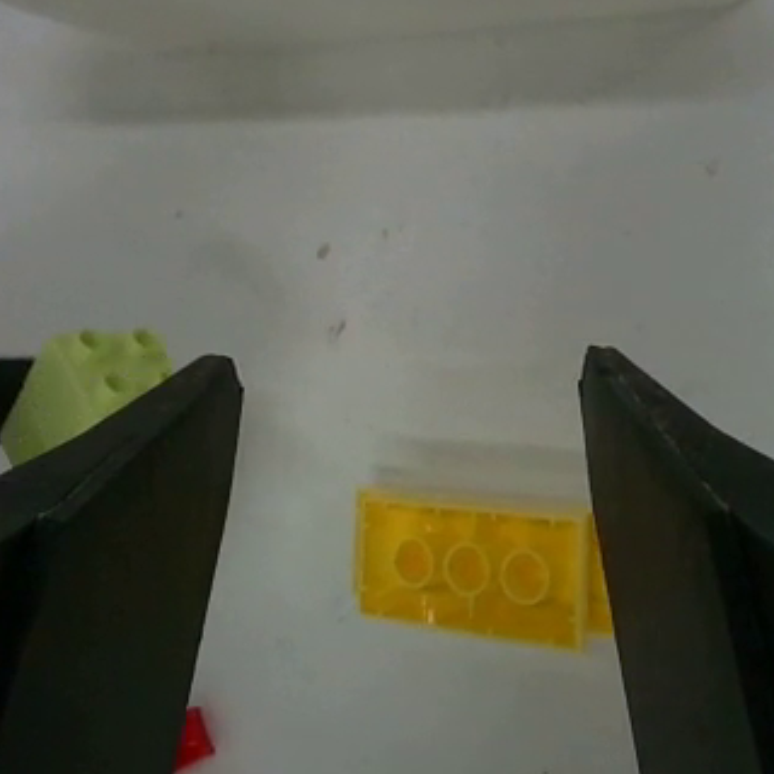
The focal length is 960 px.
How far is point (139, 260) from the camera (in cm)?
35.8
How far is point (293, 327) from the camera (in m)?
0.315
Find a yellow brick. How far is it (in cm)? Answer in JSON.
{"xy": [477, 572], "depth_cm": 23.6}
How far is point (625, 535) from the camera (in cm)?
11.2
